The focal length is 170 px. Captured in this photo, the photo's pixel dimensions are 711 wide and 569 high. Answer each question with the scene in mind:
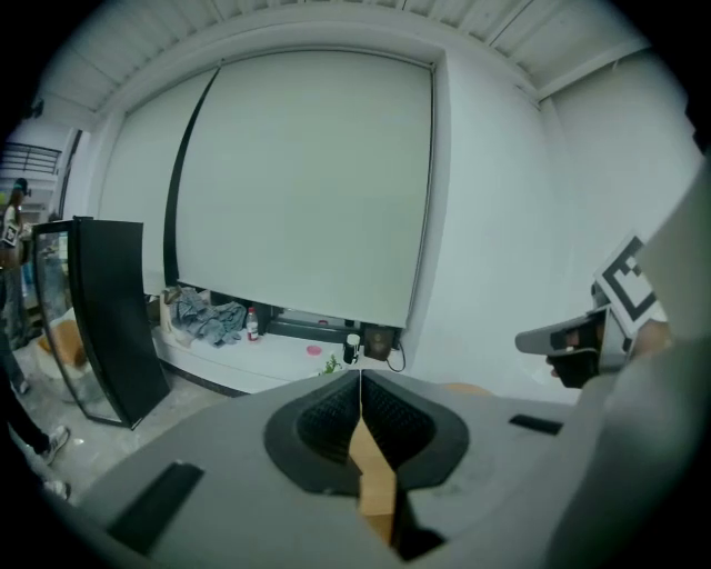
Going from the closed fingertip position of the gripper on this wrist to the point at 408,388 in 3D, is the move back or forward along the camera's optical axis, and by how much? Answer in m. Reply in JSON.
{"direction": "back", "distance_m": 0.031}

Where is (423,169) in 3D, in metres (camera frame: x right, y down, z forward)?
(0.358, -0.628, 0.768)

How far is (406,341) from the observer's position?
3.068 feet

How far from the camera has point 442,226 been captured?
2.280 ft

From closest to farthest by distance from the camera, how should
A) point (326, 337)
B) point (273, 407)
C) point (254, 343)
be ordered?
point (273, 407)
point (254, 343)
point (326, 337)

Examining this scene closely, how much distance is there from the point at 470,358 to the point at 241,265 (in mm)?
1448

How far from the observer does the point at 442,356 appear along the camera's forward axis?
0.802 metres

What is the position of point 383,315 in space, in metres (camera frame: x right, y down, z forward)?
(0.143, 0.163, 0.900)

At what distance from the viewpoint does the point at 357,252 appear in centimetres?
85.1

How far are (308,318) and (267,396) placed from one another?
1.277 meters

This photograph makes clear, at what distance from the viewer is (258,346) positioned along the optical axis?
880 millimetres

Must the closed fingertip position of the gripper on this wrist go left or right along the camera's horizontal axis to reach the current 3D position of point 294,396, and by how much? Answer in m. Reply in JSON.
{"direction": "left", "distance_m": 0.038}

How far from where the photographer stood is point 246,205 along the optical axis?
823mm

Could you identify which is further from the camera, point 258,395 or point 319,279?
point 319,279

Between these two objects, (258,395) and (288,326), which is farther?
(288,326)

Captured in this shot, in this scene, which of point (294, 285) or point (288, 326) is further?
point (288, 326)

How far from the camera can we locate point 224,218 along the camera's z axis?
0.839 metres

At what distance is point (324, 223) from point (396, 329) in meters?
0.734

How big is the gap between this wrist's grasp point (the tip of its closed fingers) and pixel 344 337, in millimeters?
1077

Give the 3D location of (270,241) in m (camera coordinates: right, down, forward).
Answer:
(-0.483, -0.243, 0.856)

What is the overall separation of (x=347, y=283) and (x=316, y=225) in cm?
35.1

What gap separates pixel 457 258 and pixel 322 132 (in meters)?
0.985

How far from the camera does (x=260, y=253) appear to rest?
2.855ft

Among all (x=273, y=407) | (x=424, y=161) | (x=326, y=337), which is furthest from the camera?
(x=326, y=337)

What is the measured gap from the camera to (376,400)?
0.282 feet

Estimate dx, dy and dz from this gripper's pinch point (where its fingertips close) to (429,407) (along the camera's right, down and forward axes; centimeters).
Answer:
(2.3, -0.1, -5.1)

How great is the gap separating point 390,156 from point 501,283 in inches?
35.74
